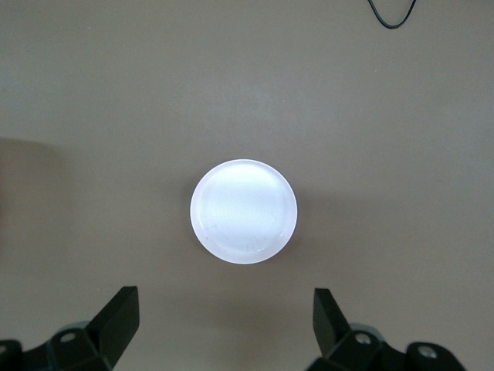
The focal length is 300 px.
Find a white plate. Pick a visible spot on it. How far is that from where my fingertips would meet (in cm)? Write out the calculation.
Where the fingertips would meet: pixel (229, 295), depth ~ 16.4 cm
White plate: pixel (244, 202), depth ~ 53.2 cm
Ahead = object depth - fingertip depth = 53.2 - 16.4 = 36.8 cm
Right of the fingertips ~ 0.3 cm
Down from the fingertips ~ -3.1 cm
Total distance = sqrt(ahead**2 + right**2 + down**2) = sqrt(36.8**2 + 0.3**2 + (-3.1)**2) = 36.9 cm
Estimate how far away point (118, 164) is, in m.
0.53
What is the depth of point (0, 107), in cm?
52.8
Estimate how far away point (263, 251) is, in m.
0.54
